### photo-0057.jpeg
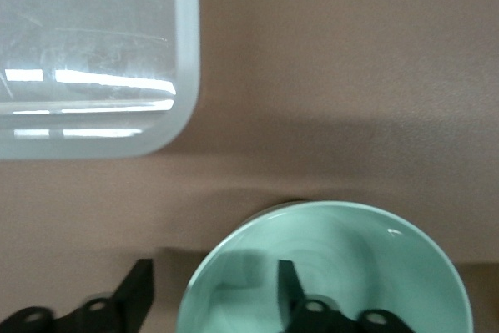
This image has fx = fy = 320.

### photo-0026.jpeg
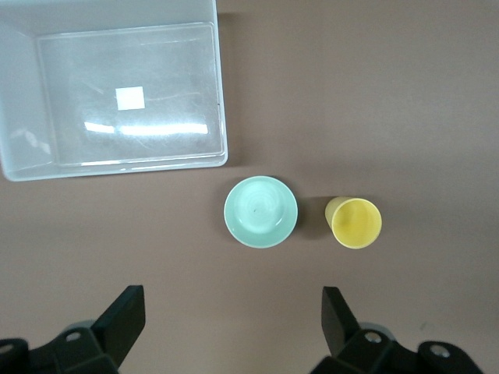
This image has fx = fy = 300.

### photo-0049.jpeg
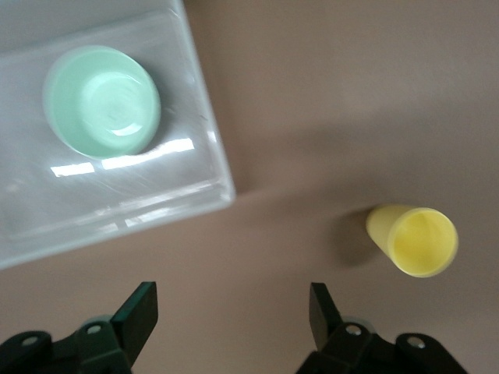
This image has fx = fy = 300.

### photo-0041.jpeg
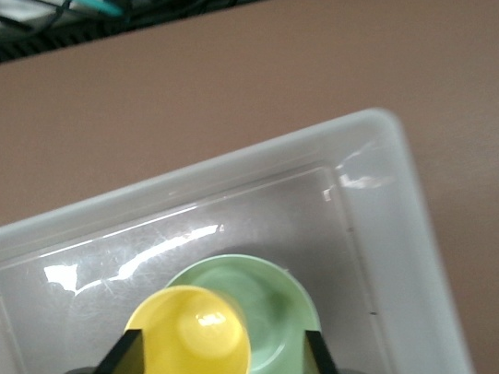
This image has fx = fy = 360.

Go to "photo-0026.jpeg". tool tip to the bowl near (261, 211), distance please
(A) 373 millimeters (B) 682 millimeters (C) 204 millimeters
A
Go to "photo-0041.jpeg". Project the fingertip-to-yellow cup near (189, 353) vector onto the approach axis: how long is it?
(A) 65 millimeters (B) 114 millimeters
B
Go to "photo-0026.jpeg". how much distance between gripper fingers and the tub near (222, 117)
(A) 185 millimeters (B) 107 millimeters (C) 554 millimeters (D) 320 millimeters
D
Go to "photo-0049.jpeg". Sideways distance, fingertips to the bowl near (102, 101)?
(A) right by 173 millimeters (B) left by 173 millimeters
B
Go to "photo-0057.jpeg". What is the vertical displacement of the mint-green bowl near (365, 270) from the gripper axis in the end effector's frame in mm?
up by 7 millimeters
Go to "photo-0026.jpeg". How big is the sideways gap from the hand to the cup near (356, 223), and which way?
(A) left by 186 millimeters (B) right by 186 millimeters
B
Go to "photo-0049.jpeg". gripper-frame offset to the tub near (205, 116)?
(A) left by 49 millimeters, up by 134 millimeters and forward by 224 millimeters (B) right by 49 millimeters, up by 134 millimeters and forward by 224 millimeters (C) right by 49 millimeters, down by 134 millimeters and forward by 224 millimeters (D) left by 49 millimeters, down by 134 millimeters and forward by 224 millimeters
A
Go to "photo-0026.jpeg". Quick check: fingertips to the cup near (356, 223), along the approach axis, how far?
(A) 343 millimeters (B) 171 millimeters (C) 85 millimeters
A
